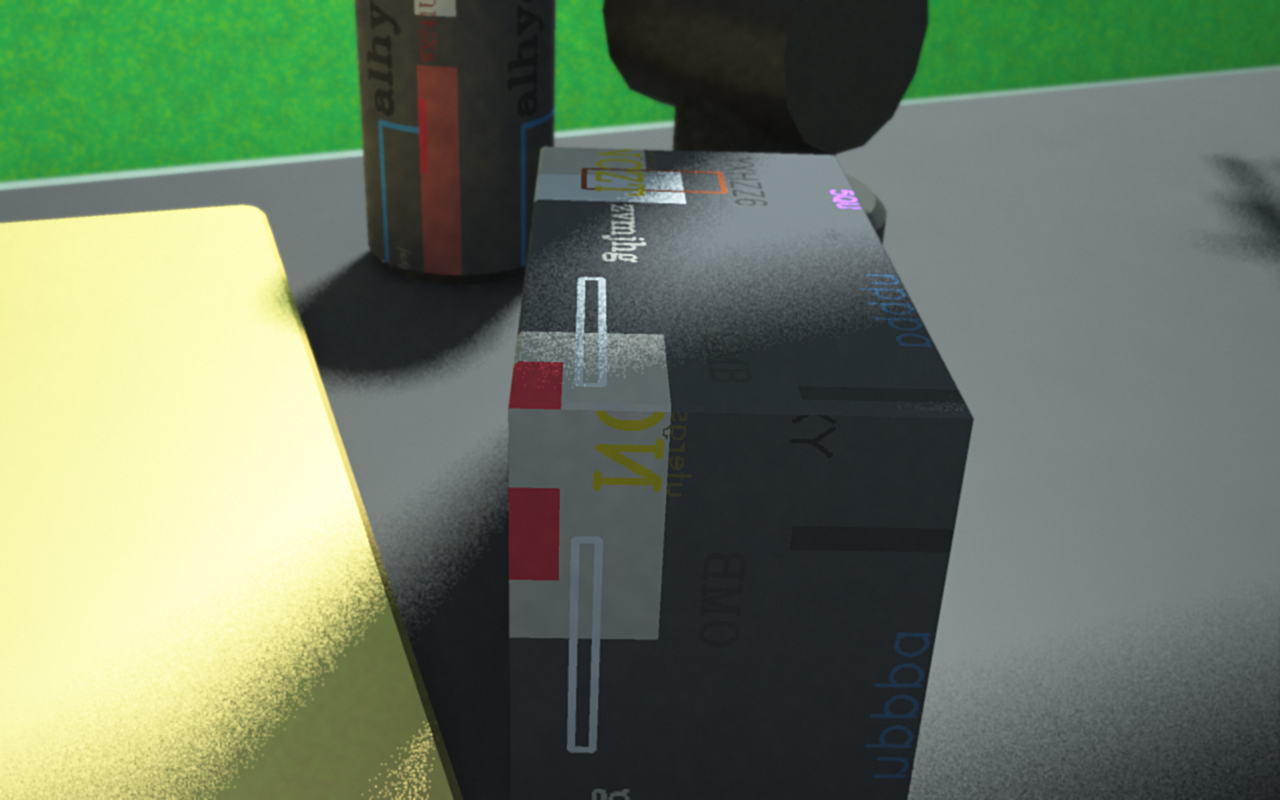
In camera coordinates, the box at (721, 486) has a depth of eight inches.
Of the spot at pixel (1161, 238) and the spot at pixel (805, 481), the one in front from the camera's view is the spot at pixel (805, 481).
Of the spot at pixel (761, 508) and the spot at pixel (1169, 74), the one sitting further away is the spot at pixel (1169, 74).
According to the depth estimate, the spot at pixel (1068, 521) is thirteen inches from the camera.
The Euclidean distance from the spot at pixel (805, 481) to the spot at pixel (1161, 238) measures fourteen inches.
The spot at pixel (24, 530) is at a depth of eleven inches.
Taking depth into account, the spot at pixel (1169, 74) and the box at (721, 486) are one hundred ninety-four inches apart.
